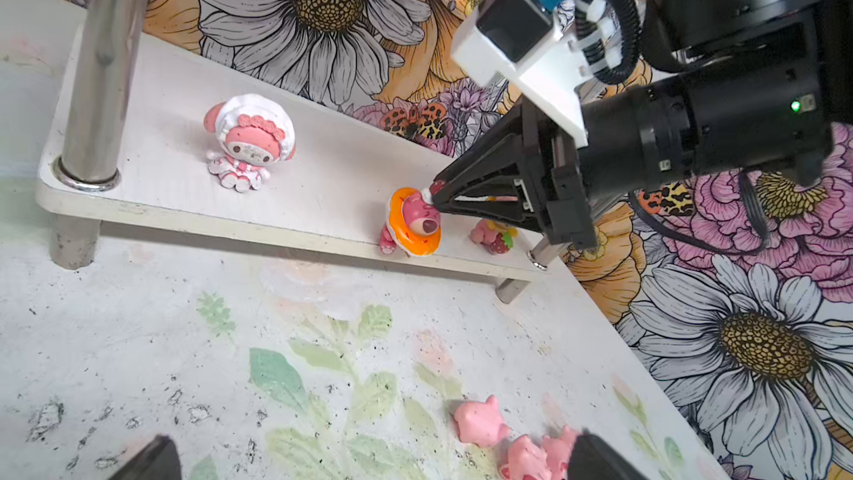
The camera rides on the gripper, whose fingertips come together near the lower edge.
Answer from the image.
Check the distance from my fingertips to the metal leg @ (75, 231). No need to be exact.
Roughly 233 millimeters
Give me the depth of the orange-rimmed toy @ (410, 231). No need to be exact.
Roughly 311 millimeters
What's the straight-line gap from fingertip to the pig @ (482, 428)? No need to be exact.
Roughly 258 millimeters
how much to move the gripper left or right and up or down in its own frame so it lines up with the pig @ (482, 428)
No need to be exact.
85 millimeters to the right, 186 millimeters down
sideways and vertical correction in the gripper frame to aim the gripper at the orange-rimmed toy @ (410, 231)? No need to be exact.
28 millimeters to the right, 52 millimeters down
